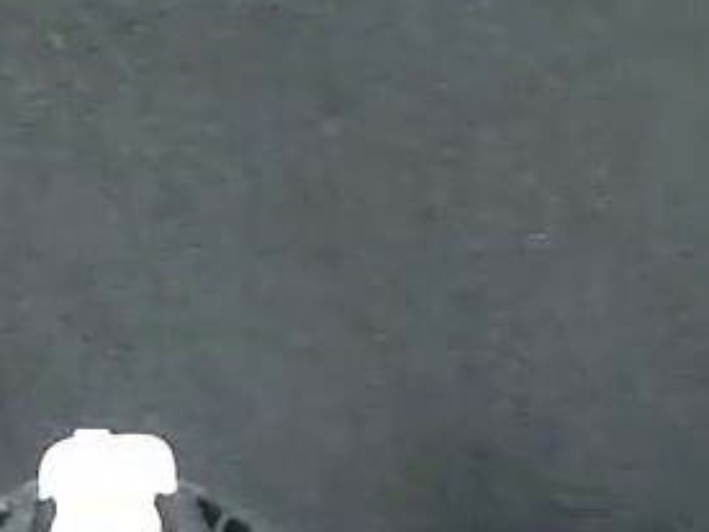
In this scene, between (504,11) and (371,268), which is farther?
(504,11)

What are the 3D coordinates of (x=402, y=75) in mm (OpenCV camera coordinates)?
(10, -40, 255)

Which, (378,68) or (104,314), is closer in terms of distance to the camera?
(104,314)

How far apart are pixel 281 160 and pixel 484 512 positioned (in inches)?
3.20

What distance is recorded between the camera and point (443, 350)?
230 mm

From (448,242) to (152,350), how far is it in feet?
0.208

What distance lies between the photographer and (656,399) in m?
0.233

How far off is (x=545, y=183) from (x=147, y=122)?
0.082 m

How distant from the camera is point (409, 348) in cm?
22.9

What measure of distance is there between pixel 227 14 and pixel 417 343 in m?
0.083

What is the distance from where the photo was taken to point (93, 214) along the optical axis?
0.757ft

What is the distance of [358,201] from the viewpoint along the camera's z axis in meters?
0.241

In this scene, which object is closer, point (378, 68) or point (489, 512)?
point (489, 512)

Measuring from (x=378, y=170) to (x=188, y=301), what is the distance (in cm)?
4.9

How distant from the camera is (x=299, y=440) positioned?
218mm

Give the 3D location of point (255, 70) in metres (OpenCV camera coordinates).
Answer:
(-0.021, -0.041, 0.250)

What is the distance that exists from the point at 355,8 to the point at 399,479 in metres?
0.104

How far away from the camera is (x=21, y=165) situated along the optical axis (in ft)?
0.764

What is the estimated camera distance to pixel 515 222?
0.244m

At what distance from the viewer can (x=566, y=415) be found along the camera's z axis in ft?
0.750

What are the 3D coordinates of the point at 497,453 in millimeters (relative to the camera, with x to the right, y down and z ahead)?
(27, 35, 223)
